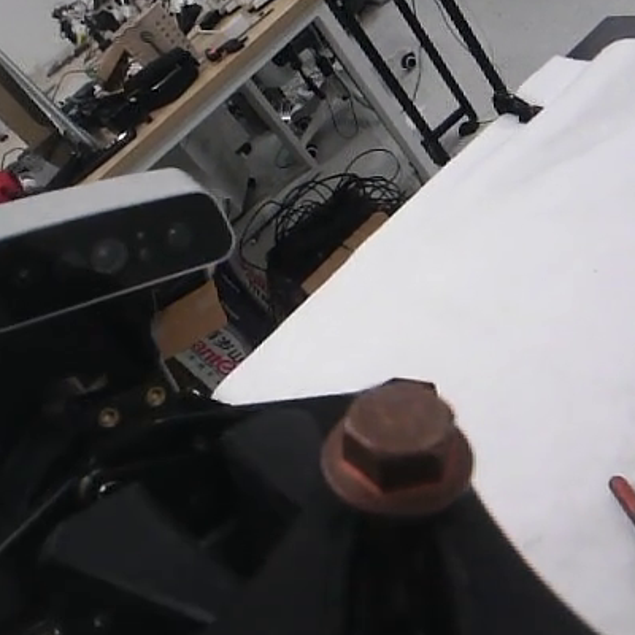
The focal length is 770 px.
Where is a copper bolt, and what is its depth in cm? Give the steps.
Location: (397, 457)
Opposite edges: (363, 393), (424, 515)
Apparent size = sqrt((424 - 363)**2 + (515 - 393)**2) = 136 px
Actual size ~ 1.9 cm
Distance from the camera = focal length * actual size / apparent size = 770 * 1.9 / 136 = 10.8 cm
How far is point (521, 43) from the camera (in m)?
2.932
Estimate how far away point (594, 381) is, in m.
0.467
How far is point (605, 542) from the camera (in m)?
0.391
